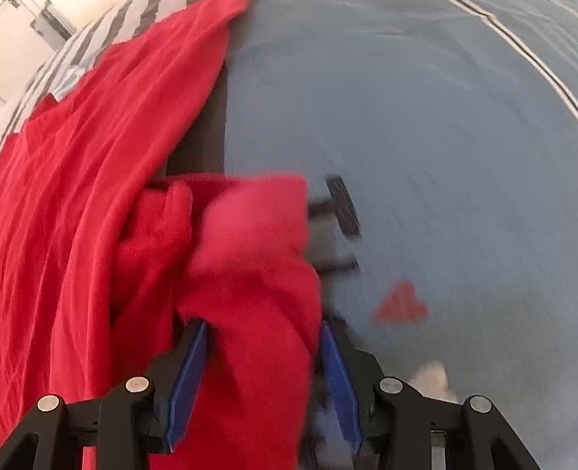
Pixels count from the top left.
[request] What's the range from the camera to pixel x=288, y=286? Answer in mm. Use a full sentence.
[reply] Relative to the camera, pixel x=288, y=286 sits at a depth of 110 millimetres.
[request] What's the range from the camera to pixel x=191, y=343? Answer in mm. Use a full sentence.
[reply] Relative to the camera, pixel x=191, y=343 sits at a depth of 94 millimetres.
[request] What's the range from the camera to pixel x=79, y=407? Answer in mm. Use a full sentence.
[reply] Relative to the camera, pixel x=79, y=407 sits at a depth of 63 millimetres.
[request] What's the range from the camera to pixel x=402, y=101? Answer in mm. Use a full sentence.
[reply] Relative to the camera, pixel x=402, y=101 sits at a depth of 147 millimetres.
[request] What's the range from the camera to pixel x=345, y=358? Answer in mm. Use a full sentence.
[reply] Relative to the camera, pixel x=345, y=358 sits at a depth of 92 millimetres.
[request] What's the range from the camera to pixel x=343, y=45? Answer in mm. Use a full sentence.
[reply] Relative to the camera, pixel x=343, y=45 sits at a depth of 177 millimetres.
